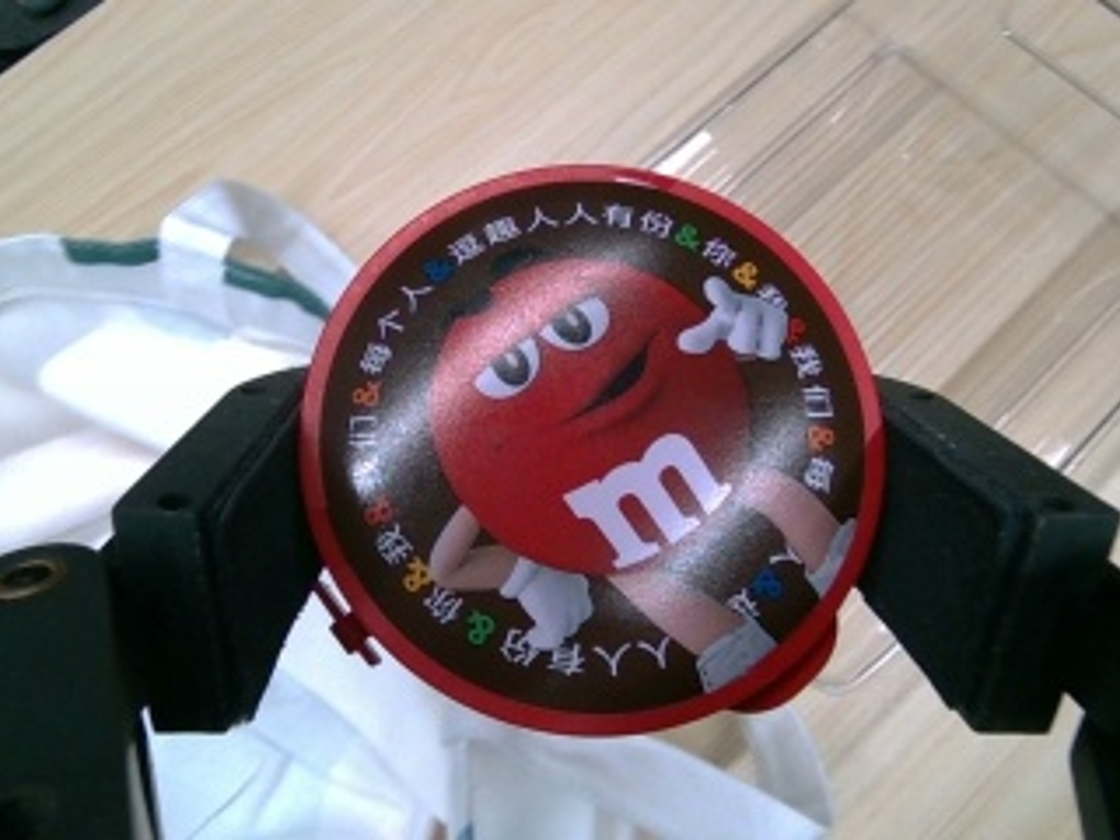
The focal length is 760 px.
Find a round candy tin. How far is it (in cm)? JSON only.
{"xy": [593, 449], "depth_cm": 7.3}
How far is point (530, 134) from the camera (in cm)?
34.8
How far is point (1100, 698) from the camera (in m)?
0.067
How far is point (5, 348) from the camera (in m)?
0.285
